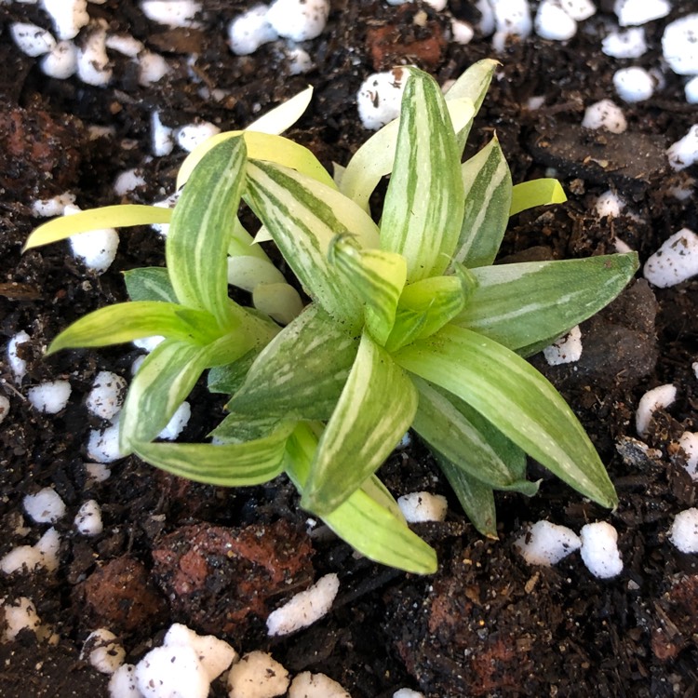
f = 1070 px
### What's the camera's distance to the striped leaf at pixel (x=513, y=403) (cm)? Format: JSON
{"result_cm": 9.4}

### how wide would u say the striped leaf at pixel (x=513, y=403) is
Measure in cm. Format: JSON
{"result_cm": 0.6}

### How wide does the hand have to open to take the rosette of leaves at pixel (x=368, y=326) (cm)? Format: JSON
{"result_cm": 5.2}

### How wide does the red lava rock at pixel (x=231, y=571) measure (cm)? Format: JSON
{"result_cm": 1.5}

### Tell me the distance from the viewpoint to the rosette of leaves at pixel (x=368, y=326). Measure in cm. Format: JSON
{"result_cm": 9.7}

